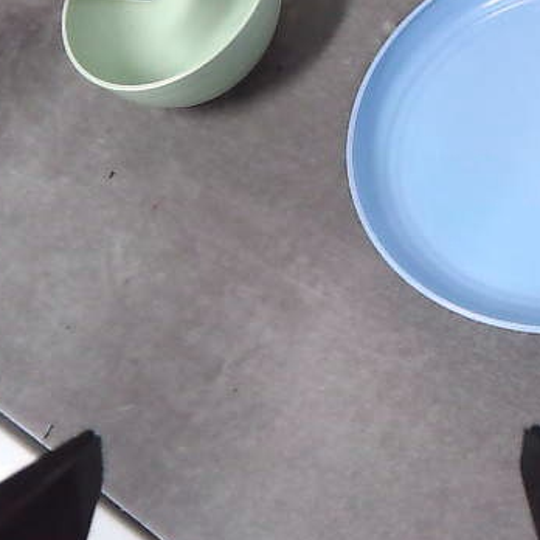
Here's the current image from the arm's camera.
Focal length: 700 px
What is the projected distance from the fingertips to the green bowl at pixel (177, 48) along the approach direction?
0.358 meters

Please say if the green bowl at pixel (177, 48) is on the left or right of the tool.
left

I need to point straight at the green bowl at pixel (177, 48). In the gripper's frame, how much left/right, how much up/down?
left 0.084 meters, up 0.050 meters

